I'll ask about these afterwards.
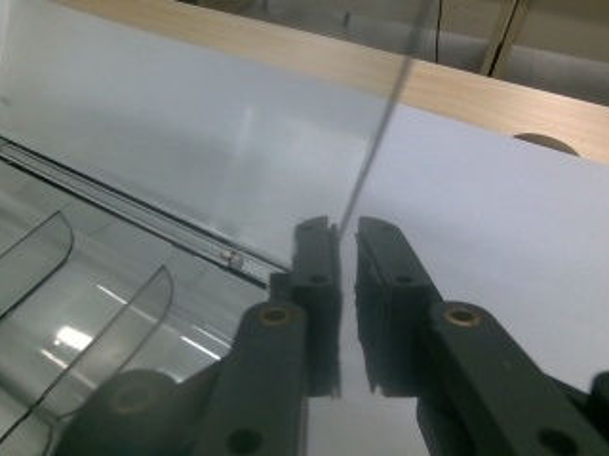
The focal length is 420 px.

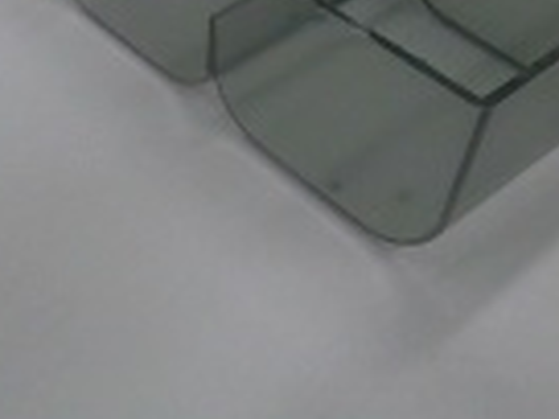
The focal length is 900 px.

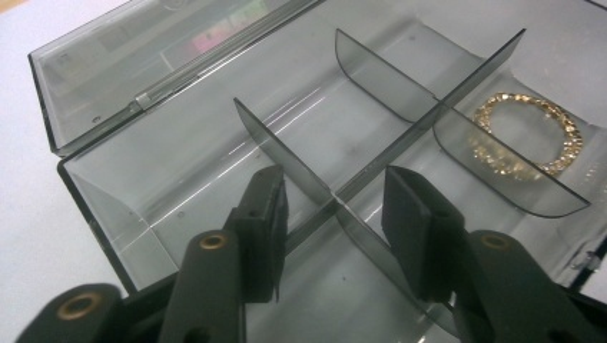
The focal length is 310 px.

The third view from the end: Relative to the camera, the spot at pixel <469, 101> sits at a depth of 12.3 in.
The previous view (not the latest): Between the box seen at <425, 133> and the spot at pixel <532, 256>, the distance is 1.7 in.
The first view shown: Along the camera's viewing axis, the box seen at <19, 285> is 7.0 in out.
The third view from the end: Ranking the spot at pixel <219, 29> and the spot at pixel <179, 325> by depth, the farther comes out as the spot at pixel <219, 29>.
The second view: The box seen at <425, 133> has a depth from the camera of 6.2 in.
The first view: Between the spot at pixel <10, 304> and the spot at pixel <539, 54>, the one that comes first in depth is the spot at pixel <10, 304>.
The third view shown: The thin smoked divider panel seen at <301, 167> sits 4.6 in from the camera.
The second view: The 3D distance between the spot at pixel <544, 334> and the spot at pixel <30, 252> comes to 3.9 in.
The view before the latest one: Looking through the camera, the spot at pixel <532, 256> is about 7.3 in away.
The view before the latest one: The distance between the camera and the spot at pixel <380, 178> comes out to 6.8 in.
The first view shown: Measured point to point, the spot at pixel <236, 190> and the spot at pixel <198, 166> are 1.2 in apart.
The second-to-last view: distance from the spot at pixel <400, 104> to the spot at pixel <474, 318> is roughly 1.8 in
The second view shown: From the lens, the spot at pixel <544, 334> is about 6.9 in away.
